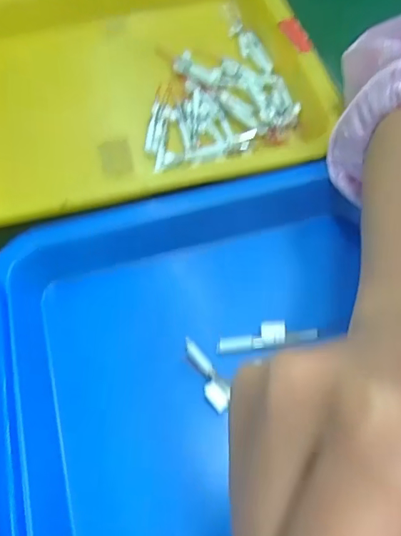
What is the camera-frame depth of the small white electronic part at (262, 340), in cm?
28.5
